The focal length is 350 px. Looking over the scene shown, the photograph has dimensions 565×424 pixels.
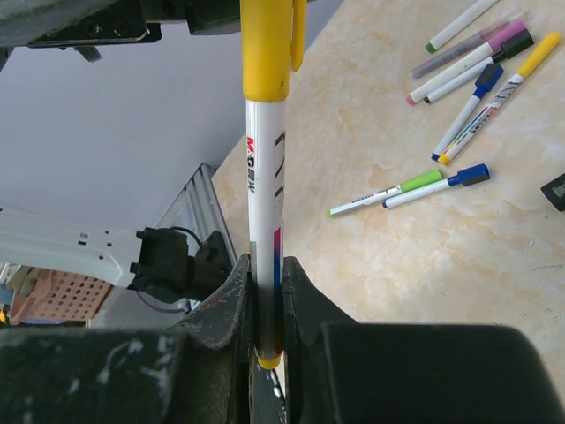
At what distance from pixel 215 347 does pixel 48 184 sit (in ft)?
2.564

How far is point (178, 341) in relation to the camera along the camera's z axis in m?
0.037

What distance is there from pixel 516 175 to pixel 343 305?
0.205 meters

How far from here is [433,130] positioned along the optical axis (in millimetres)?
366

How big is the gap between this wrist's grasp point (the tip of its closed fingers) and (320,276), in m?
0.275

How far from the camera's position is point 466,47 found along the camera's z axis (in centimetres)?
36.1

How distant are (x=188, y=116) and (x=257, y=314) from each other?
638mm

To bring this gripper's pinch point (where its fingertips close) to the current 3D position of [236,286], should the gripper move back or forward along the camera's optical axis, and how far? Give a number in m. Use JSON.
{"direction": "back", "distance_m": 0.044}

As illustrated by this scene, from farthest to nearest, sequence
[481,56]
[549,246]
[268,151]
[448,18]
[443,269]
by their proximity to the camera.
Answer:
[448,18], [481,56], [443,269], [549,246], [268,151]

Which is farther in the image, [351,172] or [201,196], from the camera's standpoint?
[201,196]

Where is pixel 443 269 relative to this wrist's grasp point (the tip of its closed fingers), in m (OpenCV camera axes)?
(0.149, 0.029, 0.162)

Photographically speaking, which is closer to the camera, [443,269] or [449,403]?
[449,403]

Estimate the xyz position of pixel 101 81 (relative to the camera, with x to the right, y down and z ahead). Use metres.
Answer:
(-0.313, -0.231, 0.595)

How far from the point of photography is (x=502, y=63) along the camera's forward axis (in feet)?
1.096

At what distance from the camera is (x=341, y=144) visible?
463mm

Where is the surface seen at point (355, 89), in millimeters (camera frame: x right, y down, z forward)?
(101, -174, 480)

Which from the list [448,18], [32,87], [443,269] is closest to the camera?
[443,269]

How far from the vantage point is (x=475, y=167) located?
308 millimetres

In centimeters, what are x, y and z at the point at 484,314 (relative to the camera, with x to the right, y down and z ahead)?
(16.2, 8.0, 27.5)

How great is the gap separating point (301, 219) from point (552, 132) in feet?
0.926

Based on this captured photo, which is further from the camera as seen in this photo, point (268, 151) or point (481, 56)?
point (481, 56)

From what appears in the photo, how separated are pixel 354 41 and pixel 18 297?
0.914 meters

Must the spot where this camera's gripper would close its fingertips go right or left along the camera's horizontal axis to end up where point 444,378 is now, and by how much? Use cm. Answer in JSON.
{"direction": "right", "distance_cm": 1.9}

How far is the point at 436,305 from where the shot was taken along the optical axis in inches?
11.99

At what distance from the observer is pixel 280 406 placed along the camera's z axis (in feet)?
1.275

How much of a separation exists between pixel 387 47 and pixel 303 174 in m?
0.204

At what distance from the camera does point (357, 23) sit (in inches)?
20.71
